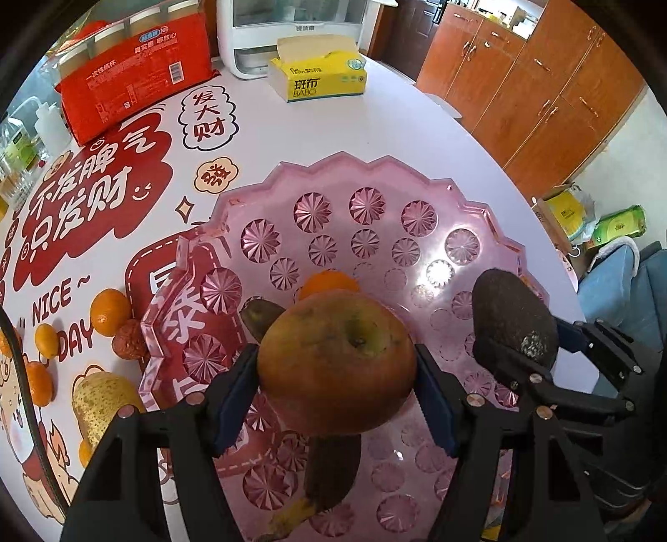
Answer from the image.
Query: what is distance of pixel (280, 353) to the camera
Result: It's roughly 85 millimetres from the lens.
Query: What's the distance to pixel (221, 134) from the camera position?
Result: About 260 millimetres.
Query: Taking depth into account, what's the distance between pixel (221, 134) and pixel (406, 497)?
Result: roughly 399 millimetres
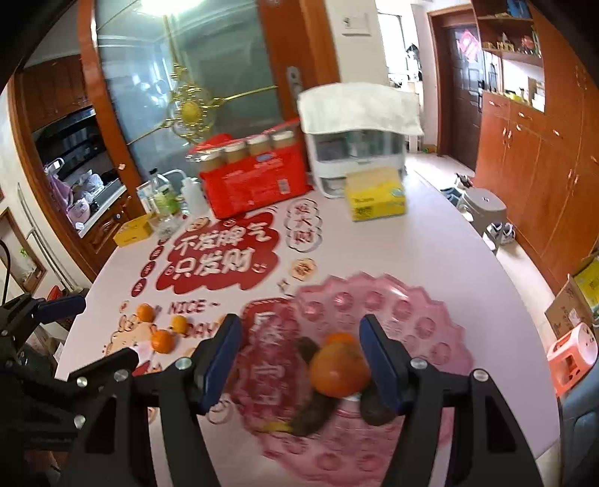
Query: what is distance of pixel (229, 229) to the camera
Result: It's roughly 586 millimetres from the lens.
Query: What's the distance to pixel (204, 283) from the camera position?
Result: About 455 millimetres.
Query: Taking depth into account, what's the distance between pixel (301, 344) and pixel (254, 373)?
Result: roughly 70 millimetres
